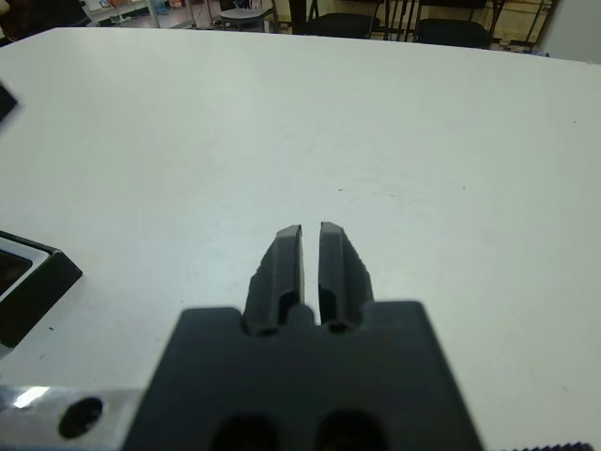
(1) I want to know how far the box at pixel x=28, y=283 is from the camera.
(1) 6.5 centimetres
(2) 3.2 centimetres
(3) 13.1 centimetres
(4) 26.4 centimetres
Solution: 3
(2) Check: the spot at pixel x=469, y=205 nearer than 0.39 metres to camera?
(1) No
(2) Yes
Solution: 2
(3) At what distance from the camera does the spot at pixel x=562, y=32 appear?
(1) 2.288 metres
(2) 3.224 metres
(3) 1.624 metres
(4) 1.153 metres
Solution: 3
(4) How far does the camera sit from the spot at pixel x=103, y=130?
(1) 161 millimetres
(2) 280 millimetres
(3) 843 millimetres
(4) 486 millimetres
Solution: 2
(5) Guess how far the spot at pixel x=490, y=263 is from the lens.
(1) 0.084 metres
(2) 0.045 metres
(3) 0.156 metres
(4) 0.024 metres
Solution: 3
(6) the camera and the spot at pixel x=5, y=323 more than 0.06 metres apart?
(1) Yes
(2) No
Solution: 1
